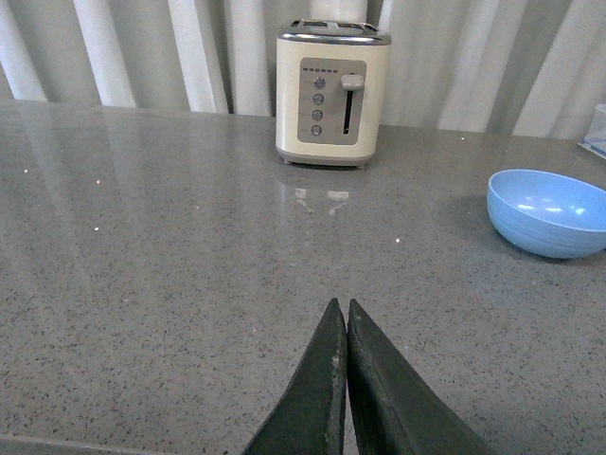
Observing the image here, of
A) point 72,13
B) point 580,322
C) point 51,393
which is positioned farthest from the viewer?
point 72,13

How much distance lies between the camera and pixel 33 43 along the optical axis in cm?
76.1

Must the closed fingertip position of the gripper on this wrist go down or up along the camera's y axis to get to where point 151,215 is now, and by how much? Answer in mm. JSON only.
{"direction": "up", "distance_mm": 42}

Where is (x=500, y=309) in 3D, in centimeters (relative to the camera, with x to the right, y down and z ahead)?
(16.9, 6.5, 32.0)

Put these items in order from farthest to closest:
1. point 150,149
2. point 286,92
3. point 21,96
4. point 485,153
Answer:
point 21,96
point 485,153
point 150,149
point 286,92

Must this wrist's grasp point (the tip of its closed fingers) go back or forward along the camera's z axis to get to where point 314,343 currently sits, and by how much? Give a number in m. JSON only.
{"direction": "back", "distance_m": 0.022}

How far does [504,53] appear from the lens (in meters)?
0.674

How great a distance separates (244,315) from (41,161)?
18.24 inches

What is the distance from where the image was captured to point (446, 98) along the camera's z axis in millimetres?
741

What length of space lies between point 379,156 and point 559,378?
1.424ft

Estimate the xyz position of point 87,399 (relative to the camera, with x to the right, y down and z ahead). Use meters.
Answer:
(-0.136, 0.105, 0.237)

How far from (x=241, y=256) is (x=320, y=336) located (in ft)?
0.979

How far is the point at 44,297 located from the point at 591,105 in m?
0.927

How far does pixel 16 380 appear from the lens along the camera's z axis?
0.247m

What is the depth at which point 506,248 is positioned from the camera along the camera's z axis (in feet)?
1.313

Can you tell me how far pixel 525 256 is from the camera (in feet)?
1.276

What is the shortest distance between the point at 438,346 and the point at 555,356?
0.086 meters

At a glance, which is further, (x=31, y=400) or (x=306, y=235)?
(x=306, y=235)

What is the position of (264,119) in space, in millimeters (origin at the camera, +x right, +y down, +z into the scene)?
(-78, -234, 781)

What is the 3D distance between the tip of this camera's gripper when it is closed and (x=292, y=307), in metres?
0.218

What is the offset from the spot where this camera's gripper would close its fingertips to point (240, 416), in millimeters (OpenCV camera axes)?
(-47, 91, 129)

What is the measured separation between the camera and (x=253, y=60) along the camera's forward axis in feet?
2.384

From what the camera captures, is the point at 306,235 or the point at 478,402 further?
the point at 306,235

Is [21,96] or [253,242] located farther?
[21,96]

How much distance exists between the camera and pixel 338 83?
1.576ft

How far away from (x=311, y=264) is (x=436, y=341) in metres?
0.133

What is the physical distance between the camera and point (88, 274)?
34.1 cm
